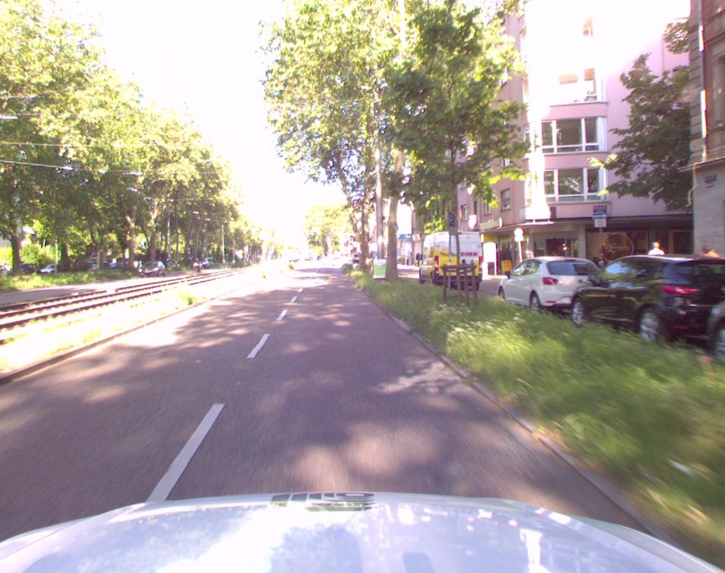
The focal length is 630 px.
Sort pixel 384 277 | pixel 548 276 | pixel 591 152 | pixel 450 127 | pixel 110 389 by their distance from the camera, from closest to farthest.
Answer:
1. pixel 110 389
2. pixel 450 127
3. pixel 548 276
4. pixel 384 277
5. pixel 591 152

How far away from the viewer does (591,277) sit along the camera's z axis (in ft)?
39.7

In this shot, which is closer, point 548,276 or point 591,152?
point 548,276

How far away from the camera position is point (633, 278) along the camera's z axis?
10930 mm

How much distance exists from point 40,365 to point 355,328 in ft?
21.2

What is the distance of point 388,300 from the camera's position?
17159mm

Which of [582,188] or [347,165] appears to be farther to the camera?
[347,165]

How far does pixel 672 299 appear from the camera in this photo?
9.93 m

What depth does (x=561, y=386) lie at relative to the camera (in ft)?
19.6

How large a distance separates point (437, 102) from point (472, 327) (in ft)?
18.8

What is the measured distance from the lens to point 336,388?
7.21 m

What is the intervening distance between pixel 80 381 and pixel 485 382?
4.90 m

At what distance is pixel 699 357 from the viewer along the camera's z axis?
21.6 ft

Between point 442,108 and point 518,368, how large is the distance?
7737 mm

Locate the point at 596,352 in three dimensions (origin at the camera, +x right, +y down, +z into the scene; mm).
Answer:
(2691, 740, 7710)

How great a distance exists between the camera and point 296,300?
21.3 meters

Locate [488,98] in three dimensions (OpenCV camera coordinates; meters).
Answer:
(2.51, -3.80, 12.99)

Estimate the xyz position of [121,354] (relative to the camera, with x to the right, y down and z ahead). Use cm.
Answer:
(-380, 104, 971)

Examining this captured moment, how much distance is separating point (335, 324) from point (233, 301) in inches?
323

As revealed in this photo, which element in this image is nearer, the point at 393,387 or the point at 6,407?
the point at 6,407

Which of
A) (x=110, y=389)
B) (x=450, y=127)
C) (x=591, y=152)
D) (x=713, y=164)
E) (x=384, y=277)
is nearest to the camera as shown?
(x=110, y=389)

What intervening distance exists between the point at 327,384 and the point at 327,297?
15746 millimetres

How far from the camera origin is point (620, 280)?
11.3m
